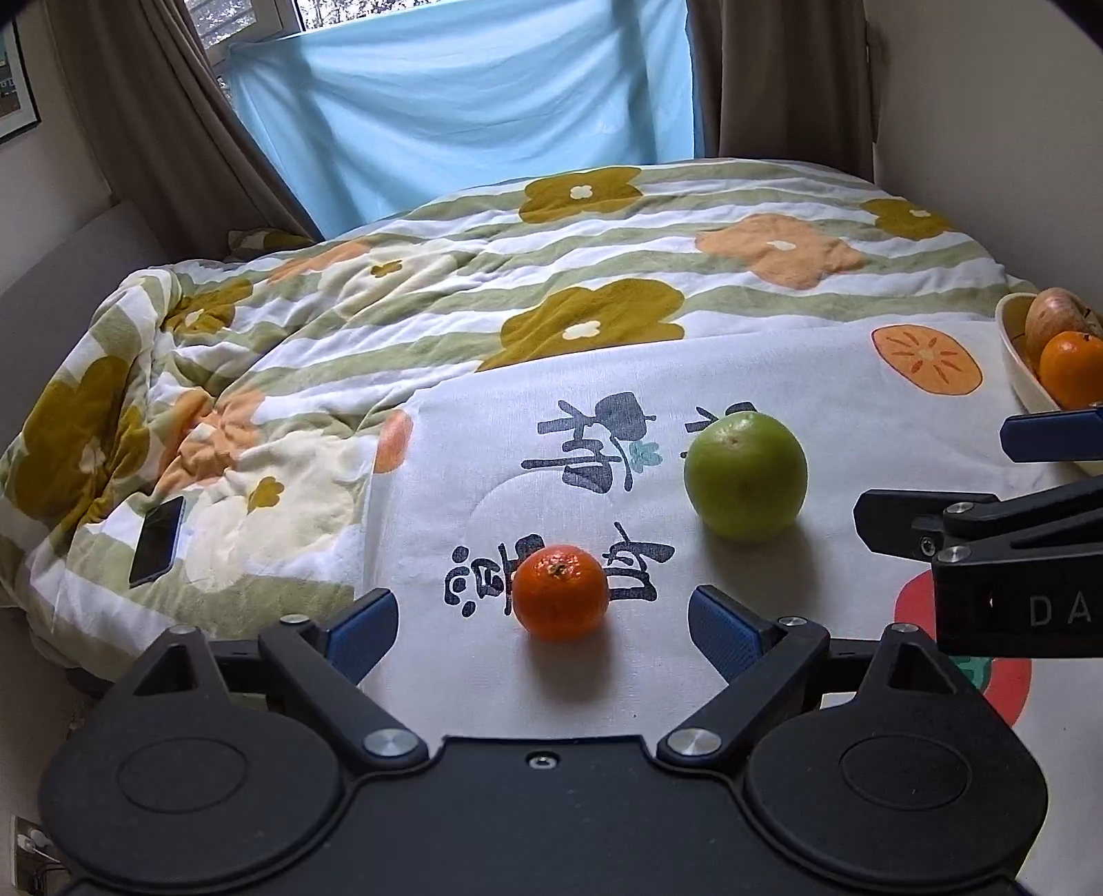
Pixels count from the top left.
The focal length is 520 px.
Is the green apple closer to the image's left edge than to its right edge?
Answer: no
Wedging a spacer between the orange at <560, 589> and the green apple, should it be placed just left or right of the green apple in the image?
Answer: left
